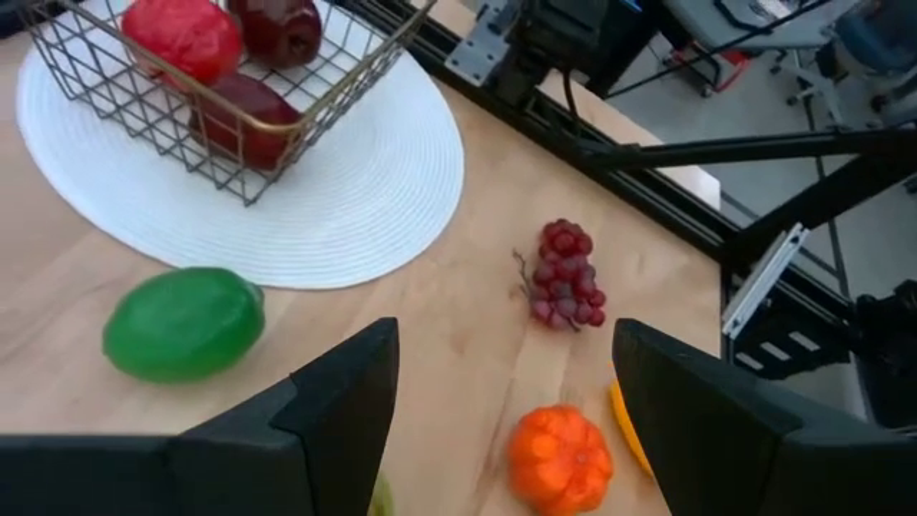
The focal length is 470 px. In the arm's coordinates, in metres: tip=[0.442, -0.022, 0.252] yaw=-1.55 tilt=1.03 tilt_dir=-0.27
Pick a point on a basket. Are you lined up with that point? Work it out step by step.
Basket: pixel (103, 76)
Spot straight below the gripper: (309, 496)
Error right in the image ≈ -0.222 m
Error up in the image ≈ 0.290 m
Image right, in the arm's axes = (cos(yaw), sin(yaw)) = (cos(-1.55), sin(-1.55)) = (0.021, -1.000)
Image up, in the arm's axes = (-sin(yaw), cos(yaw)) = (1.000, 0.021)
Move = error right × image right + error up × image up = -0.222 × (0.021, -1.000) + 0.290 × (1.000, 0.021) = (0.285, 0.228) m
Target = tip + move = (0.442, -0.022) + (0.285, 0.228) = (0.727, 0.206) m
Length of the move = √(0.285² + 0.228²) = 0.365 m
Lined up (within 0.02 m)? 0.365 ≥ 0.02, so no
